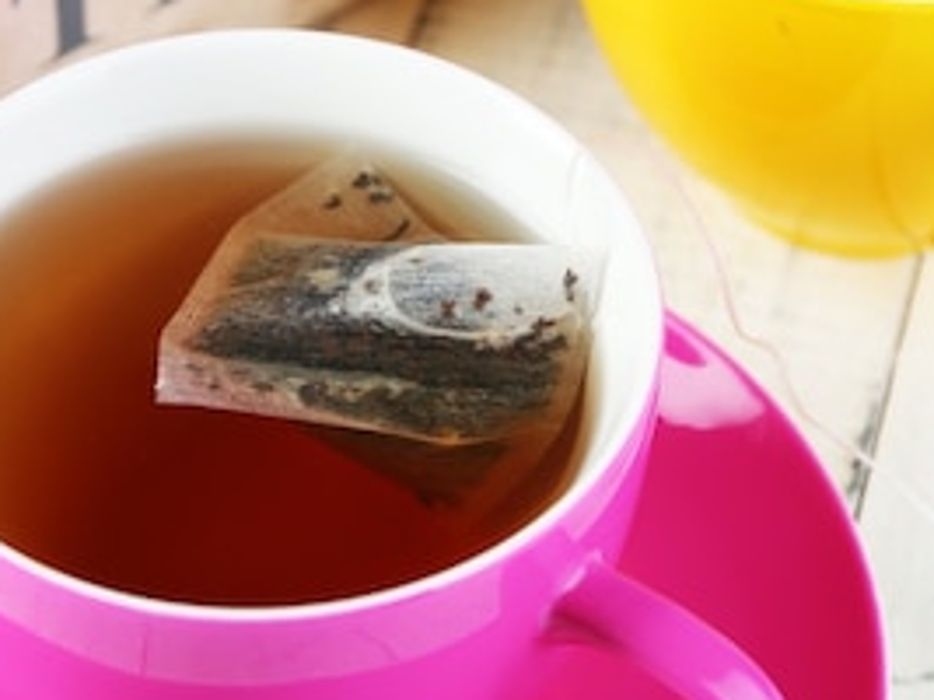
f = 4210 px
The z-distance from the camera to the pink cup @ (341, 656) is 46.5cm.
